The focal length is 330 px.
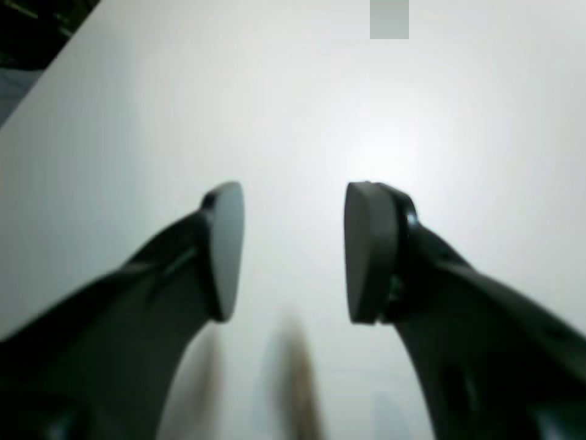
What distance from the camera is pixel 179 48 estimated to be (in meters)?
0.255

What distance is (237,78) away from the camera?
245 mm

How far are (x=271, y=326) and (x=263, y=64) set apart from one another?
0.185 m

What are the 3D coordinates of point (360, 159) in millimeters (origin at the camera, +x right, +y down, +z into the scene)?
(45, -41, 222)

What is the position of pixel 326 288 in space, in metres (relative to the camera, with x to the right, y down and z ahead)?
(0.021, 0.042, 0.204)

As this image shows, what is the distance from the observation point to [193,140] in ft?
0.774

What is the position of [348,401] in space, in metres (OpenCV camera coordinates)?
(0.032, 0.104, 0.188)

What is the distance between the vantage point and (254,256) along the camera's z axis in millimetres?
213

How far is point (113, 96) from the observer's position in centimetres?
25.0

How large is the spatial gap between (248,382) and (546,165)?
230 mm

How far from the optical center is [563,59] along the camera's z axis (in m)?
0.224

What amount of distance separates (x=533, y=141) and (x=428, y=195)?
0.258ft

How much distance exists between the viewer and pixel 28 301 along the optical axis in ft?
0.716

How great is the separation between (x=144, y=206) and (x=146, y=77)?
0.101 metres

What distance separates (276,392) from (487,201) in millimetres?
174

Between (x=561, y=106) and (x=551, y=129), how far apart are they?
0.74 inches

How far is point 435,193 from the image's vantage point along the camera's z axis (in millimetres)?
212

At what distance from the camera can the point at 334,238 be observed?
0.211 metres
